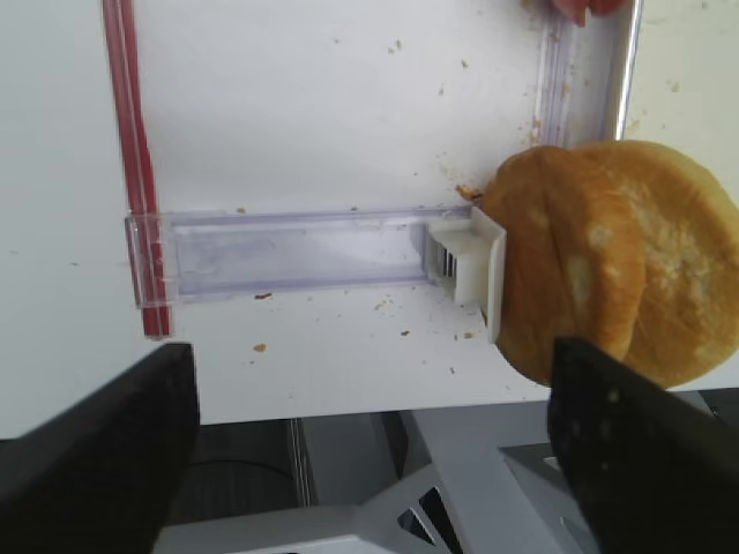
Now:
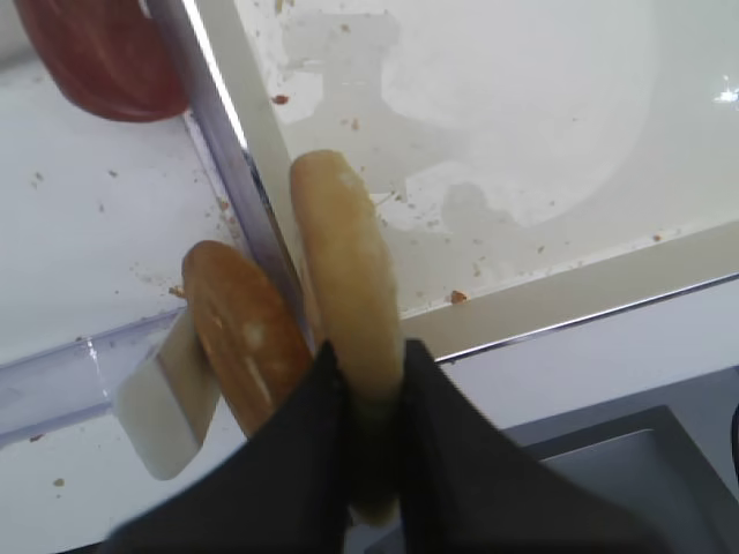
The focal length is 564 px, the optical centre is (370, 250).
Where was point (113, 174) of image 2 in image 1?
[464, 65]
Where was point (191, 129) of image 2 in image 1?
[542, 47]
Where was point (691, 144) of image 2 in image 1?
out of view
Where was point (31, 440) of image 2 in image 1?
[256, 297]
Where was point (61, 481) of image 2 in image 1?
[263, 347]
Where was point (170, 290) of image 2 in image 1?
[457, 187]
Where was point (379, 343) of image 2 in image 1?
moved
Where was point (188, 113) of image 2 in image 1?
[548, 33]
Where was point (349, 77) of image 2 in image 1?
[685, 47]
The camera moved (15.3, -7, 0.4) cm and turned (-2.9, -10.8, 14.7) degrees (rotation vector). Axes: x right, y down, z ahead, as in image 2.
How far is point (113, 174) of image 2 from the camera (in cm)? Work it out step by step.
In image 1: (464, 65)
Lens distortion: small
Without the rotation = (464, 65) rotated by (2.9, 10.8, -14.7) degrees = (522, -9)
Shift in x = 522 − 113 = 409 px
Pixels from centre = 522 − 370 = 152 px
Depth = (focal length × move right − pixels from centre × move ahead) ÷ shift = (564 × 15.3 − 152 × 0.4) ÷ 409 = (8629.2 − 60.8) ÷ 409 = 8568.4 ÷ 409 = 20.9 cm
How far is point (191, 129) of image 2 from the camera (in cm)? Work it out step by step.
In image 1: (542, 47)
Lens distortion: small
Without the rotation = (542, 47) rotated by (2.9, 10.8, -14.7) degrees = (602, -57)
Shift in x = 602 − 191 = 411 px
Pixels from centre = 602 − 370 = 232 px
Depth = (focal length × move right − pixels from centre × move ahead) ÷ shift = (564 × 15.3 − 232 × 0.4) ÷ 411 = (8629.2 − 92.8) ÷ 411 = 8536.4 ÷ 411 = 20.8 cm
